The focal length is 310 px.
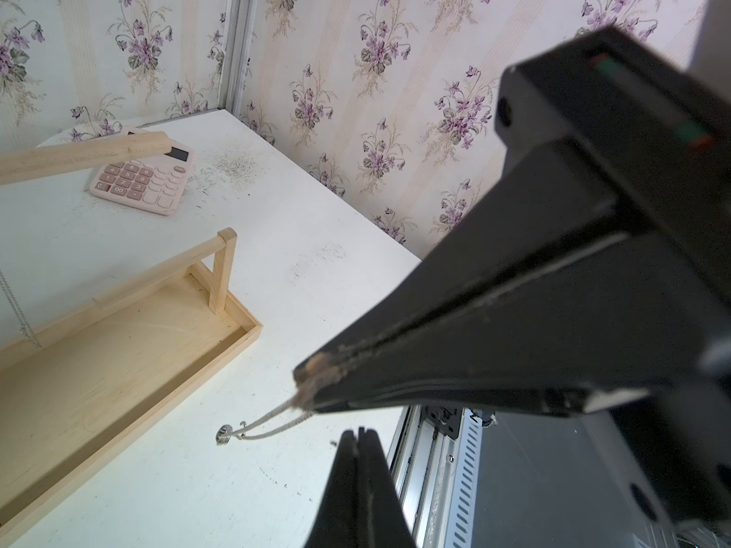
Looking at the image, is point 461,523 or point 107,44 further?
point 107,44

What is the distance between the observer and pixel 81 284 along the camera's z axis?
1.297 ft

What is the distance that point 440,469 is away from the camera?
471mm

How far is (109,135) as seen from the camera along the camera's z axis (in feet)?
1.971

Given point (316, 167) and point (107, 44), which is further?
point (316, 167)

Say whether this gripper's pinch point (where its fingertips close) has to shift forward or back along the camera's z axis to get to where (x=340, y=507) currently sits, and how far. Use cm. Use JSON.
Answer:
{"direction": "back", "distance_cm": 3.1}

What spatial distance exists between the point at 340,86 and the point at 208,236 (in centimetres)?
44.1

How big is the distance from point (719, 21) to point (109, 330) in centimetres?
51.3

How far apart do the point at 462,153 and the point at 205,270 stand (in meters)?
0.562

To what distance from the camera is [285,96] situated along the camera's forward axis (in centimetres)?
76.4

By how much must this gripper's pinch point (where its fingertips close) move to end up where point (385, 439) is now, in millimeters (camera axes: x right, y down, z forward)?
(31, 182, 367)

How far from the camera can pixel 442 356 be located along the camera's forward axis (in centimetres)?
6.2

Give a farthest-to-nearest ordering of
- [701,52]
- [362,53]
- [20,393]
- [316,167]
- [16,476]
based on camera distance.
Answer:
[316,167]
[362,53]
[20,393]
[16,476]
[701,52]

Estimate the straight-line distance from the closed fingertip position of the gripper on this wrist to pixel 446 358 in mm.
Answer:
51

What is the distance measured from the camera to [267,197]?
0.654 meters

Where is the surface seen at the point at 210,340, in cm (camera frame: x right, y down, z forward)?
(-21.6, 8.7, 42.7)

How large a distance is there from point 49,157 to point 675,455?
13.41 inches

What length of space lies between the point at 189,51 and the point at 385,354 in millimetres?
840

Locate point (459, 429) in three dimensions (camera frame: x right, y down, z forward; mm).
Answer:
(158, 246, 523)

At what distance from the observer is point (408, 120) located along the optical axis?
687mm

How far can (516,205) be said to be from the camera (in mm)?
63

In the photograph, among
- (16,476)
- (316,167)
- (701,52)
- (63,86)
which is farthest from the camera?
(316,167)

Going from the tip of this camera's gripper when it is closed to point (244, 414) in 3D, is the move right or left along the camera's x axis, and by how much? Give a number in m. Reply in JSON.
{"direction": "left", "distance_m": 0.154}

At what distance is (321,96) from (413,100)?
0.223m

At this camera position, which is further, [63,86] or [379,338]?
[63,86]

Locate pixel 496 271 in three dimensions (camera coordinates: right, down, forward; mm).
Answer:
(26, -1, 61)

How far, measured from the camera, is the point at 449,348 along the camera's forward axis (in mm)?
62
